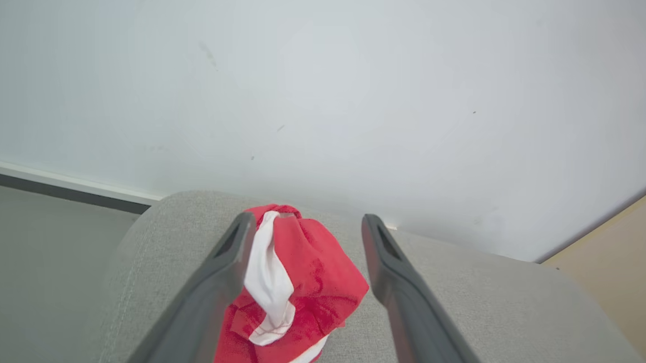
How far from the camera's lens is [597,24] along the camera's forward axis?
0.450 metres

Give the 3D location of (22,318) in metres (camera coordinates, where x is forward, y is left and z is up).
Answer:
(0.401, 0.519, -0.234)

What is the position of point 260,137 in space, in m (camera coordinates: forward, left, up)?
(0.537, 0.124, 0.086)

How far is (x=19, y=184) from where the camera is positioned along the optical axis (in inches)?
20.71

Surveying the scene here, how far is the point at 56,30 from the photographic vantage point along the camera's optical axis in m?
0.390

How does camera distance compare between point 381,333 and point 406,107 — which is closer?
point 381,333

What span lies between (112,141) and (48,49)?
0.556 ft

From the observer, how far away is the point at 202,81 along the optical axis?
1.520 ft

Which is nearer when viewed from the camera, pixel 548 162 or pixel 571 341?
pixel 571 341

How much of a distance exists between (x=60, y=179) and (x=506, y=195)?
101.8 centimetres

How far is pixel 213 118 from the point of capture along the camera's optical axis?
50.5 cm

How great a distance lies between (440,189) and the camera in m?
0.652

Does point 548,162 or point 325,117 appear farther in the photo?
point 548,162

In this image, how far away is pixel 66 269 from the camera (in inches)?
19.01

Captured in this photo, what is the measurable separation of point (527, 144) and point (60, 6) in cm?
85.8

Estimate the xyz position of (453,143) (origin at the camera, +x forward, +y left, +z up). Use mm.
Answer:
(578, -268, 77)

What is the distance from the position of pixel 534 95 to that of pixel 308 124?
42.8 cm

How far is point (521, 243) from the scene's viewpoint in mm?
804

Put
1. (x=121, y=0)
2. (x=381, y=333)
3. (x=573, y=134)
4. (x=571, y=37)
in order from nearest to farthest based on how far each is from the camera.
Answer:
(x=381, y=333), (x=121, y=0), (x=571, y=37), (x=573, y=134)

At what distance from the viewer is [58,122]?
0.473 meters

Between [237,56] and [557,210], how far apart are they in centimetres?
85.9

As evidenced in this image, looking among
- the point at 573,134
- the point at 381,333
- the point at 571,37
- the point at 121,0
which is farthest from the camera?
the point at 573,134

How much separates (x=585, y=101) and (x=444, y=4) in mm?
363
